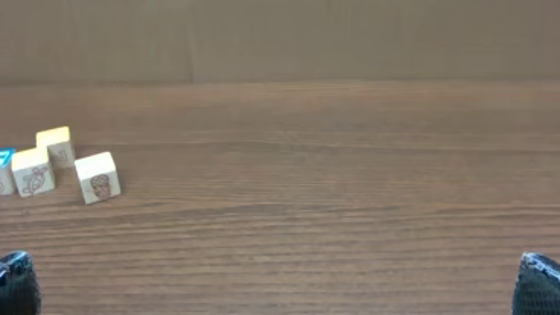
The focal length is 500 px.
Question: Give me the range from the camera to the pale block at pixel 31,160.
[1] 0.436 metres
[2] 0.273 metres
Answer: 1

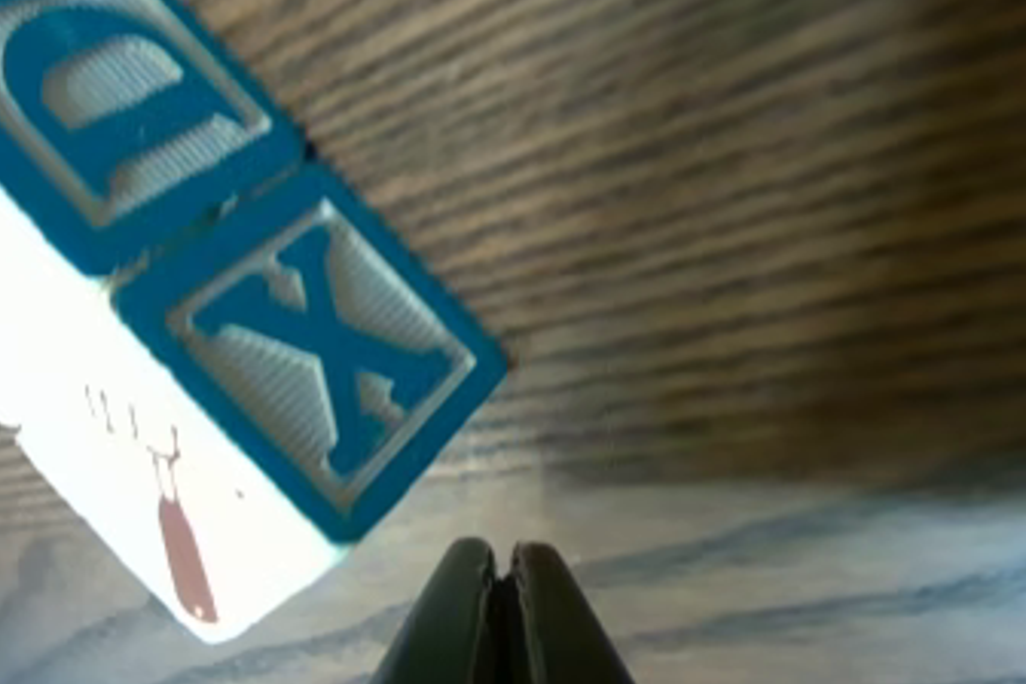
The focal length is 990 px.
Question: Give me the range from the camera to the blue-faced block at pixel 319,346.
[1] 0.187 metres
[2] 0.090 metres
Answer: 2

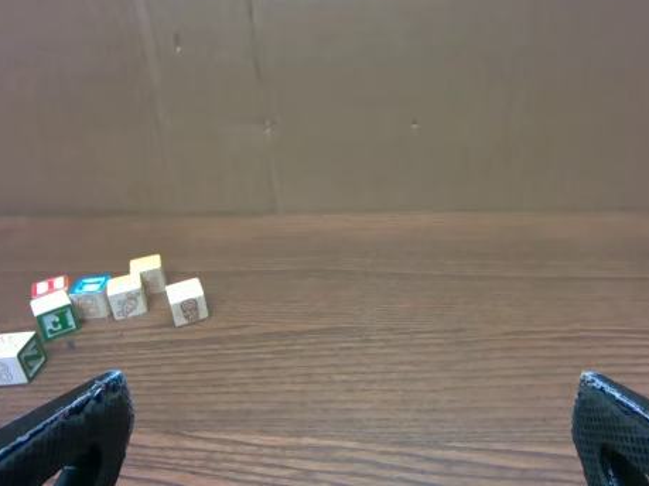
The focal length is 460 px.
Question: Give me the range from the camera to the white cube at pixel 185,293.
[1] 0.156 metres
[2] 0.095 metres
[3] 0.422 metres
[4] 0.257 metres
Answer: 3

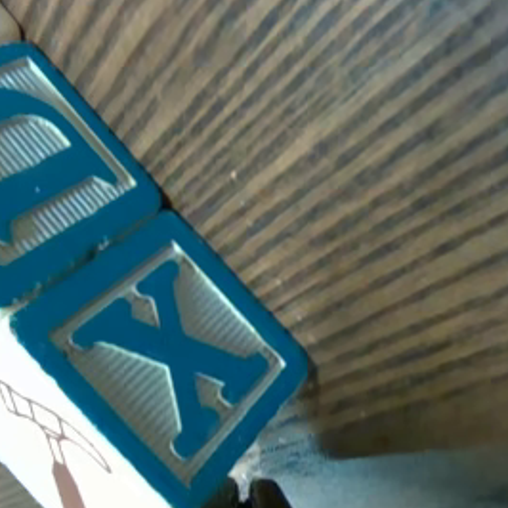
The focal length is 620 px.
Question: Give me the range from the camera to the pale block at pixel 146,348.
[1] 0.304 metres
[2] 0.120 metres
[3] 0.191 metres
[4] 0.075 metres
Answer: 4

